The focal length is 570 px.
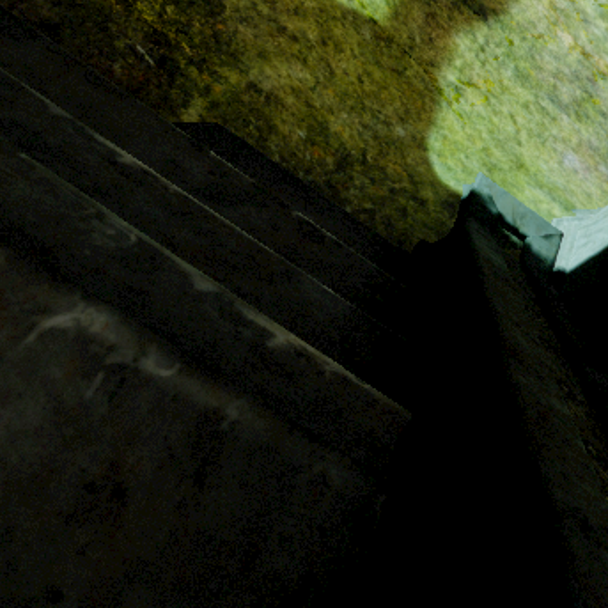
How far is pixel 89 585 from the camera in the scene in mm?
755

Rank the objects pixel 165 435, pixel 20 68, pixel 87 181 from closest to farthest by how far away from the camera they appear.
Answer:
pixel 165 435, pixel 87 181, pixel 20 68

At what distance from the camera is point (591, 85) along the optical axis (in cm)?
353

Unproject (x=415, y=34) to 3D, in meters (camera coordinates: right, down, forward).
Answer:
(0.62, -1.49, 2.92)

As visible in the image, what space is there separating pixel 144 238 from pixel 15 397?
1.17ft

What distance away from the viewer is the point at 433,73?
287 cm

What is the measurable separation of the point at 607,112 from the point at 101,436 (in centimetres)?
380

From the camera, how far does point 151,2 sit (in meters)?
2.11

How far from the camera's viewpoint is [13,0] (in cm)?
187

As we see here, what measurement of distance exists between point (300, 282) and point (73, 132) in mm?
614

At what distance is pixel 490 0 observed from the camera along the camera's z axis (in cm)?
343

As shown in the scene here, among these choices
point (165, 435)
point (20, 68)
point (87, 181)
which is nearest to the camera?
point (165, 435)

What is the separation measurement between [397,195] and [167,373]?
1655 mm

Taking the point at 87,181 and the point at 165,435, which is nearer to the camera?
the point at 165,435

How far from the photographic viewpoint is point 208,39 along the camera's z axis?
2.19 metres

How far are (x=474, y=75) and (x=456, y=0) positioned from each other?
0.63m

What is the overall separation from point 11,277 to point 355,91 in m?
2.02

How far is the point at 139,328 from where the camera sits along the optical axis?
0.90 m

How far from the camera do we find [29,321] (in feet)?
2.78

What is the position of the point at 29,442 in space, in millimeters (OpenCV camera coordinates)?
(-325, 162, 794)

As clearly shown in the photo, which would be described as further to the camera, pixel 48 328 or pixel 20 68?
pixel 20 68

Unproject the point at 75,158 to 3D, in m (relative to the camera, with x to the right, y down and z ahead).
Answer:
(-0.49, -0.33, 1.33)
